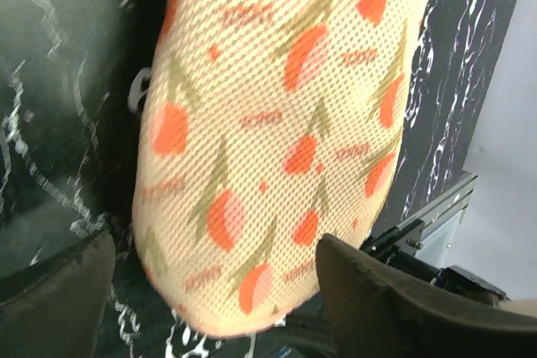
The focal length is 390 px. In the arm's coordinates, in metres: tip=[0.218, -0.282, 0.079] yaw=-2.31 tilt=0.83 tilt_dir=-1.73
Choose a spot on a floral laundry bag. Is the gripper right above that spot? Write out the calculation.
Floral laundry bag: pixel (272, 134)
Going straight down, the gripper lands at: (184, 219)
Offset right in the image: about 0.042 m
Offset up in the image: about 0.030 m
Image right, in the arm's axes = (cos(yaw), sin(yaw)) = (cos(-2.31), sin(-2.31)) = (-0.674, -0.739)
Image up, in the arm's axes = (-sin(yaw), cos(yaw)) = (0.739, -0.674)
Move = offset right * image right + offset up * image up = 0.042 * (-0.674, -0.739) + 0.030 * (0.739, -0.674) = (-0.006, -0.051) m
Target = tip + move = (0.218, -0.282) + (-0.006, -0.051) = (0.212, -0.333) m
Length of the move = sqrt((-0.006)^2 + (-0.051)^2) = 0.051 m
Lined up (within 0.02 m)? 0.051 >= 0.02, so no
